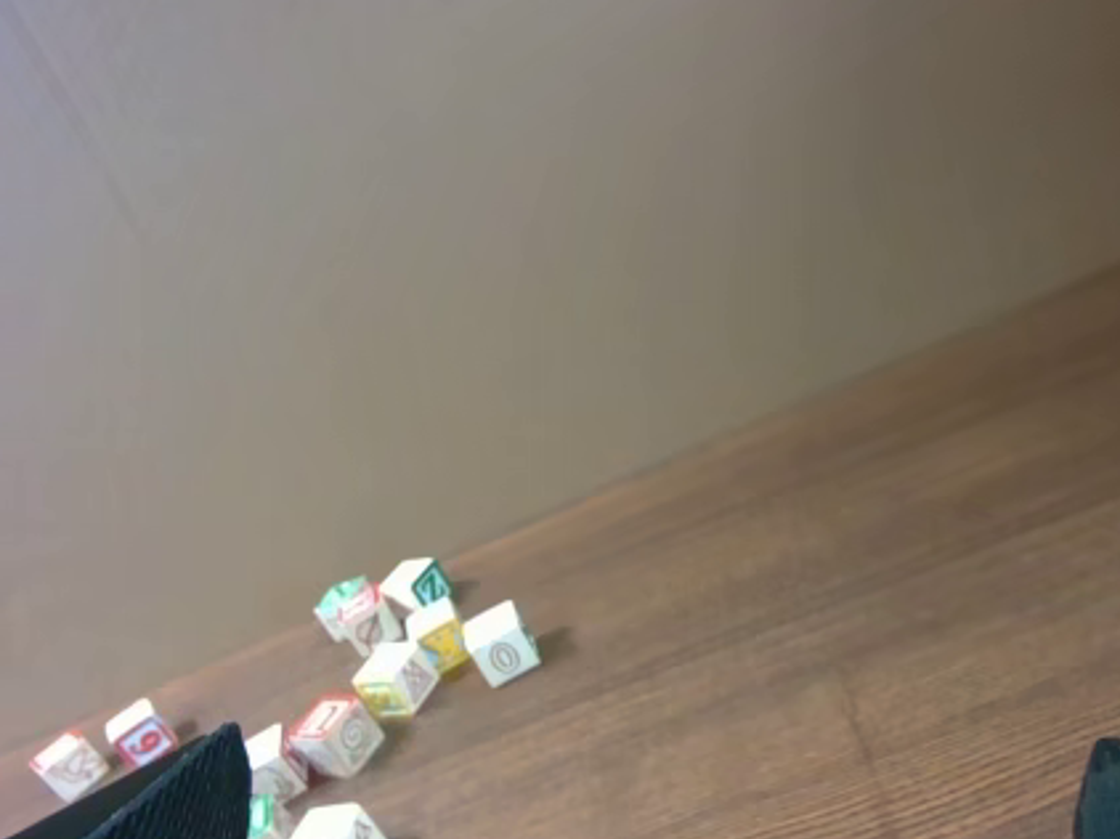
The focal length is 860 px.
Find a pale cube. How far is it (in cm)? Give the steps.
Location: (338, 734)
Edge pixels: (309, 763), (366, 707)
Size in pixels = √((366 - 309)² + (763 - 707)²) = 80 px
Physical size ≈ 4.0 cm
Distance from the camera = focal length · physical size / size in pixels = 860 · 4.0 / 80 = 43.0 cm
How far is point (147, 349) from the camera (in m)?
0.573
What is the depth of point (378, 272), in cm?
57.0
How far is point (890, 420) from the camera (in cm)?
54.9
